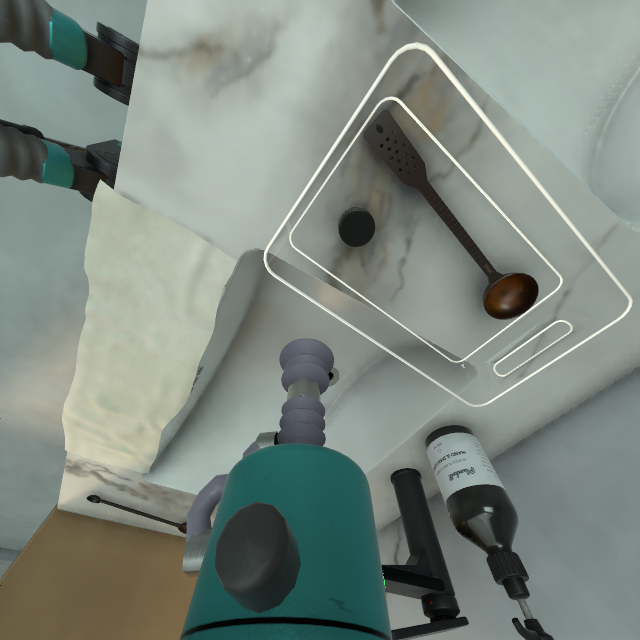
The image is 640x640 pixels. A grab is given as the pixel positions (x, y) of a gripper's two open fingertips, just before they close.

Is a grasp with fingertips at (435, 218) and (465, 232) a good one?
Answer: No

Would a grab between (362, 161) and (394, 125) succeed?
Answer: No

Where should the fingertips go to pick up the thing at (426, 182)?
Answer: [[435, 239], [466, 210]]

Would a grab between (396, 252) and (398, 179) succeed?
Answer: No

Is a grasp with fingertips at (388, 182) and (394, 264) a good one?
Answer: No

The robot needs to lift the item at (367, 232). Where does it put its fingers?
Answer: [[328, 239], [382, 207]]

